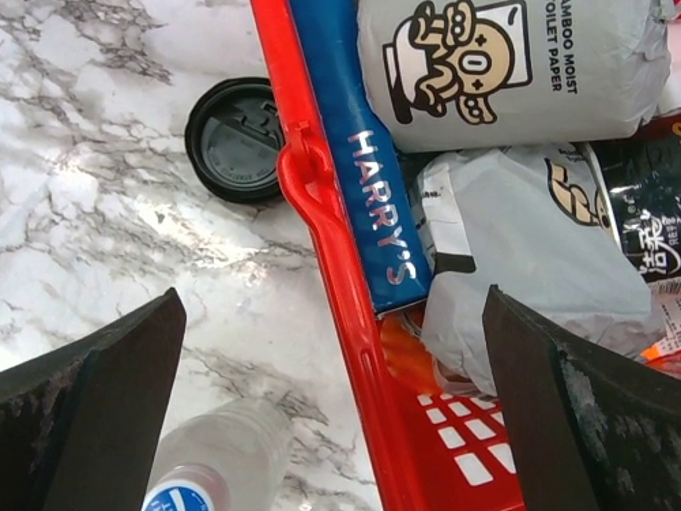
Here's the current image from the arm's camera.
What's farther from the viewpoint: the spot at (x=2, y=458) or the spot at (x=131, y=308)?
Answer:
the spot at (x=131, y=308)
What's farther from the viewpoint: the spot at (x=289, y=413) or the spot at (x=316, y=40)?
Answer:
the spot at (x=289, y=413)
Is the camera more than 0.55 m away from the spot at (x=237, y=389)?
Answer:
no
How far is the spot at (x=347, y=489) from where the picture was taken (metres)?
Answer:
0.401 m
